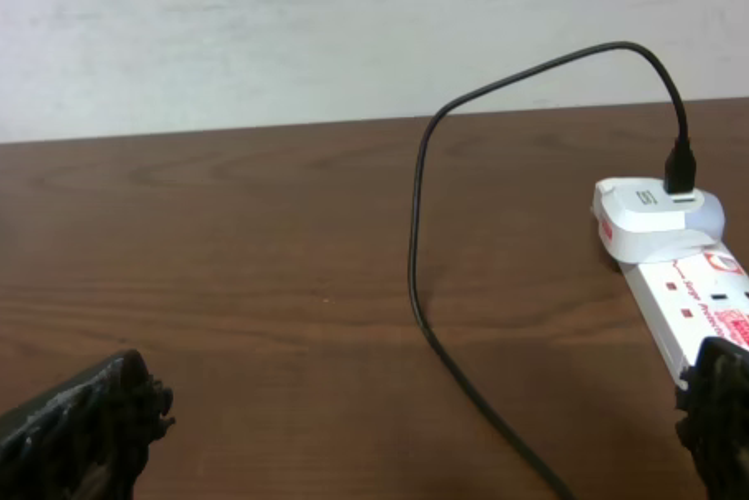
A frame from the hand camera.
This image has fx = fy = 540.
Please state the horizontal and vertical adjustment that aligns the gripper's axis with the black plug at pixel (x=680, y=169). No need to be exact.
The gripper should go 16cm to the right and 5cm down.
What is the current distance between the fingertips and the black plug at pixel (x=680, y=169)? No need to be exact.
Around 29cm, I'd say.
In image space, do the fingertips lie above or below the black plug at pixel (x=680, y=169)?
In the camera image, the fingertips are below the black plug at pixel (x=680, y=169).
